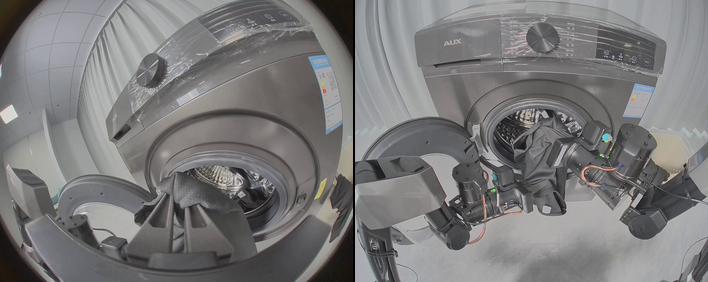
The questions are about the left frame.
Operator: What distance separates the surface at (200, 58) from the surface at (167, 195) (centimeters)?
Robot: 16.1 centimeters
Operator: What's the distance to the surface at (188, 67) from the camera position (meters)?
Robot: 0.110 meters
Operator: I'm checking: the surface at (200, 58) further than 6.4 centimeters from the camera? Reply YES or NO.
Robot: YES
